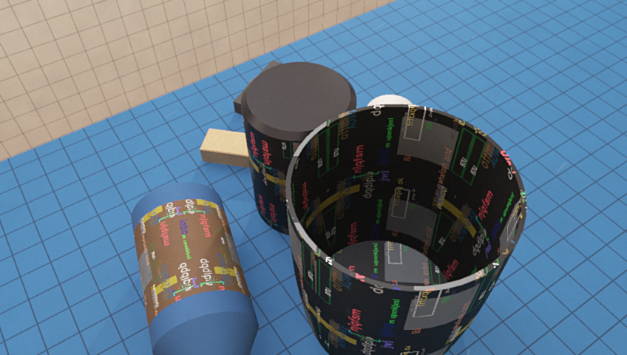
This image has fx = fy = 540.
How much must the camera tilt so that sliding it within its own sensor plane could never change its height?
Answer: ~40 degrees
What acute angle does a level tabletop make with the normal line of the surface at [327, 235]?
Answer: ~7 degrees
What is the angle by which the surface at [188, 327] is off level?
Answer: ~35 degrees
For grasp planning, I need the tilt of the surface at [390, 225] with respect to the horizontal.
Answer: ~82 degrees
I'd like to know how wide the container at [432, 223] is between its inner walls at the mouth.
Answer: ~4.5 inches
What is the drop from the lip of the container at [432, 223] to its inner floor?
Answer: ~4.9 inches
